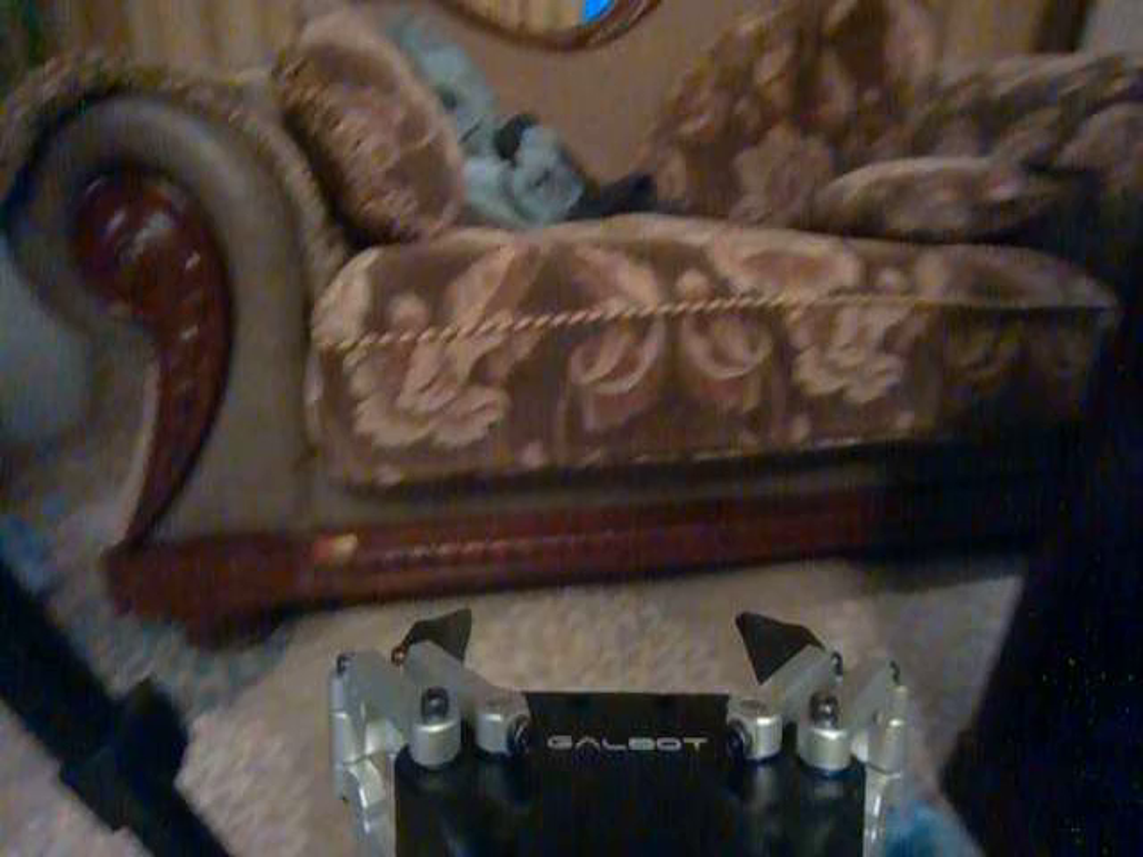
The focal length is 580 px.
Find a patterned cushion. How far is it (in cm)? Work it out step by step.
Pixel: (379, 138)
Endpoints: (312, 162), (432, 94)
Size in the image = √((432 - 312)² + (162 - 94)²) = 138 px
Real size ≈ 20.3 cm
Depth = focal length × real size / size in the image = 580 × 20.3 / 138 = 85.3 cm
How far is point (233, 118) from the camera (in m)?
0.688
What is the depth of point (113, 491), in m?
1.156
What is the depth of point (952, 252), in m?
0.973
